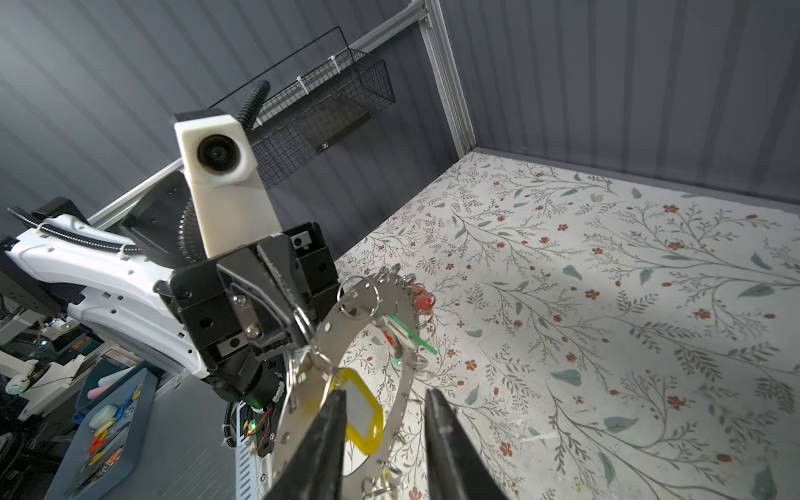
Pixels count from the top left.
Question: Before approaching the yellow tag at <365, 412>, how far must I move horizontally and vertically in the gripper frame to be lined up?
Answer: Left: 8 mm; down: 38 mm.

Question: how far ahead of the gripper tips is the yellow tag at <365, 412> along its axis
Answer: Roughly 23 mm.

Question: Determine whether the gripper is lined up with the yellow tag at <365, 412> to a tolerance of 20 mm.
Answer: Nope.

